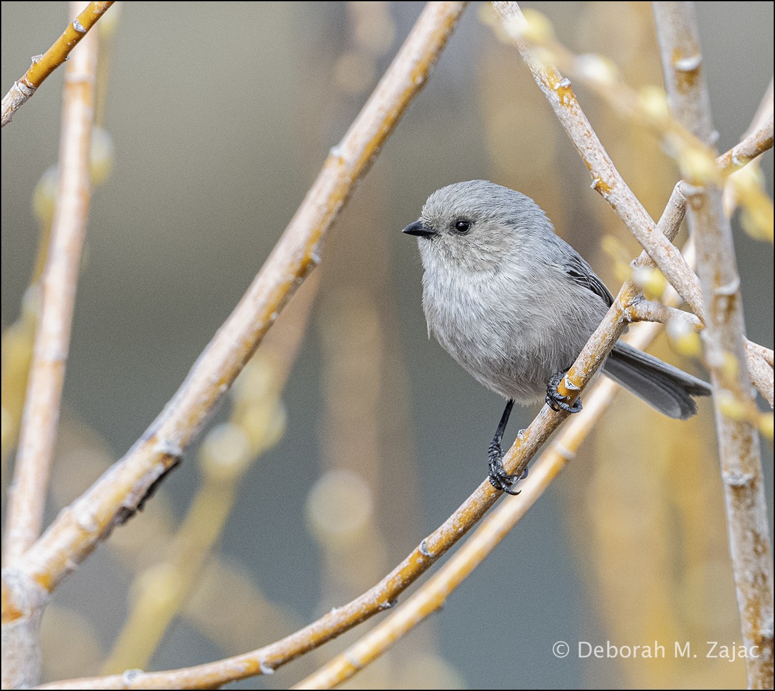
Q1. Could a parallel gripper set to 0.81 inches close around the bird perched on branch? (Y/N)
A1. N

Q2. Depth estimate for the bird perched on branch, please. Round it.
A2. I'd say 13 inches.

